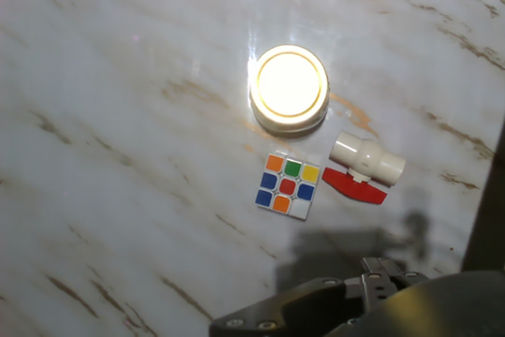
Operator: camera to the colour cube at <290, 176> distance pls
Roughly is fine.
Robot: 42 cm
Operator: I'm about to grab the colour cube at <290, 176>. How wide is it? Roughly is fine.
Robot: 5 cm
